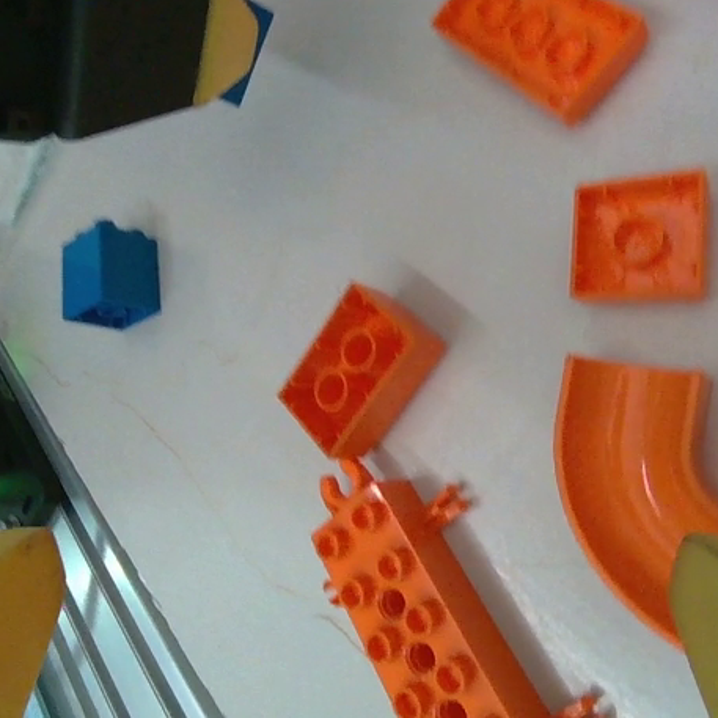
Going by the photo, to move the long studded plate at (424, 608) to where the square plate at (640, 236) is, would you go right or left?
right
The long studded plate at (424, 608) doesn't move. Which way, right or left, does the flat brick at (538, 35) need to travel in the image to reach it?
left
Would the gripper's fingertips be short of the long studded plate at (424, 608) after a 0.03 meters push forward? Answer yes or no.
Yes
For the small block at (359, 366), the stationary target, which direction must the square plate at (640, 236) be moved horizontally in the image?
left
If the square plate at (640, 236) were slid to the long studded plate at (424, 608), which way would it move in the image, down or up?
down
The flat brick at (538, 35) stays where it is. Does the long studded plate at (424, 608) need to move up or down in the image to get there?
up
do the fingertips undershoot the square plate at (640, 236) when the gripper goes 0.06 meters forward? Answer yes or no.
Yes
